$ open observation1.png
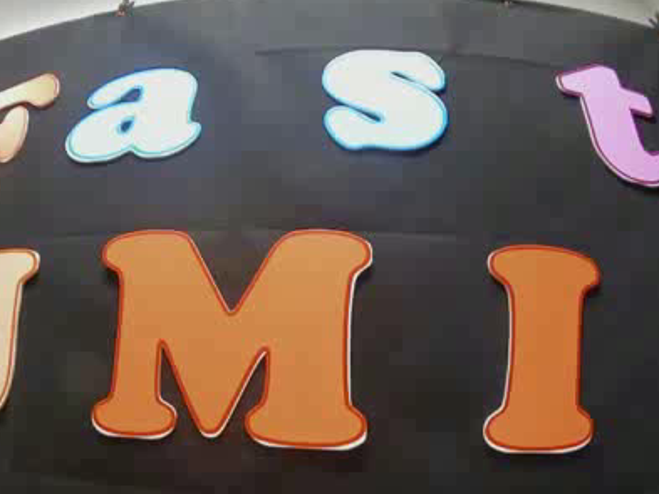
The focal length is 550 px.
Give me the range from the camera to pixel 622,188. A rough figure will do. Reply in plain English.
About 714mm.
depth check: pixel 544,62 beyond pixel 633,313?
yes
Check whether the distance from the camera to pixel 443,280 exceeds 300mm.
yes
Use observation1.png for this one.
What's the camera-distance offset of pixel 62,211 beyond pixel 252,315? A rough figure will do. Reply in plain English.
Around 96mm deeper.
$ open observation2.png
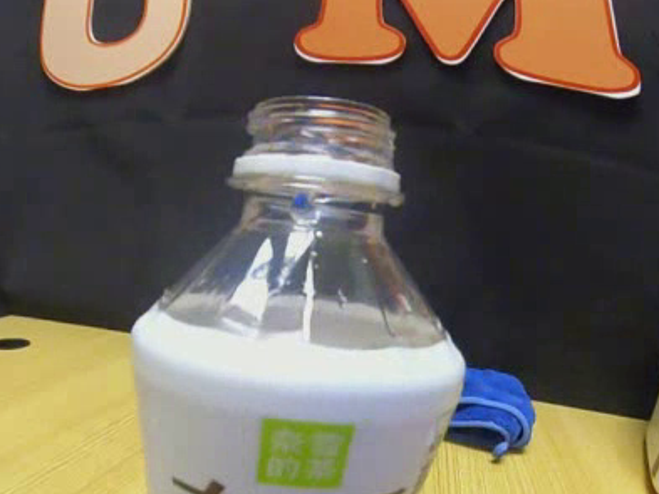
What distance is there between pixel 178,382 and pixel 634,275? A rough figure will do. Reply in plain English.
I get 499mm.
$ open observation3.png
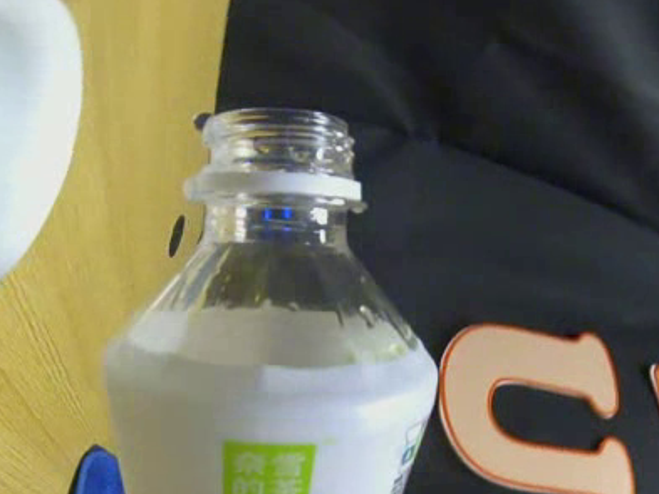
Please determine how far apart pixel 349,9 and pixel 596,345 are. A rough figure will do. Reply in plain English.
About 663mm, straight-line.
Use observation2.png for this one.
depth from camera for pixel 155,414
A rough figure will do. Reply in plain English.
Around 73mm.
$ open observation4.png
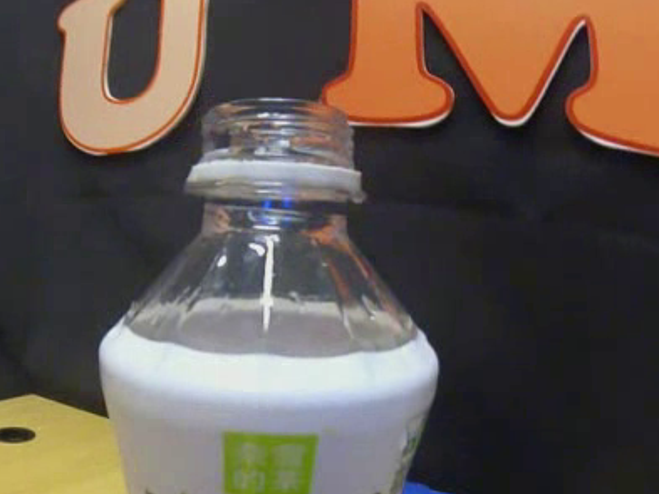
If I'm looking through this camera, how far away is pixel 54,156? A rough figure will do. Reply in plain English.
It's 591mm away.
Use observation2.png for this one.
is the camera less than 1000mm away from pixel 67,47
yes
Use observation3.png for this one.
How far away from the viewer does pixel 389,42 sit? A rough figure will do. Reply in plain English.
754mm from the camera.
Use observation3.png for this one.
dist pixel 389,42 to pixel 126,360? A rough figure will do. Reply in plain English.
Best guess: 787mm.
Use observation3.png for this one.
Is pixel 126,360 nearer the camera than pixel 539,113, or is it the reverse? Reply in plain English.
Pixel 126,360.
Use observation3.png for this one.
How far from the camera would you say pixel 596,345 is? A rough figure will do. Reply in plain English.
The depth is 731mm.
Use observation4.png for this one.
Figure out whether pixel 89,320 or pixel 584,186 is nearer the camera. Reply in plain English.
Pixel 584,186 is closer to the camera.
